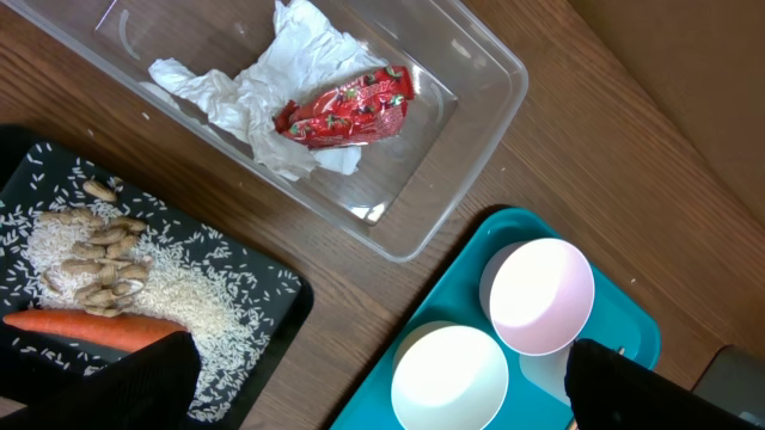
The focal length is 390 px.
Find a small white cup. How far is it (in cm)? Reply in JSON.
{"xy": [450, 363], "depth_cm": 40.8}
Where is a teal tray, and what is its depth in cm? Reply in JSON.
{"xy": [619, 326], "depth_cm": 47.0}
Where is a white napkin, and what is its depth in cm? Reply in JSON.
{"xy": [314, 57], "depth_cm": 32.8}
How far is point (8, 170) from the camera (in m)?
0.304
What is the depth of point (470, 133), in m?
0.381
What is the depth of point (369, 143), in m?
0.377
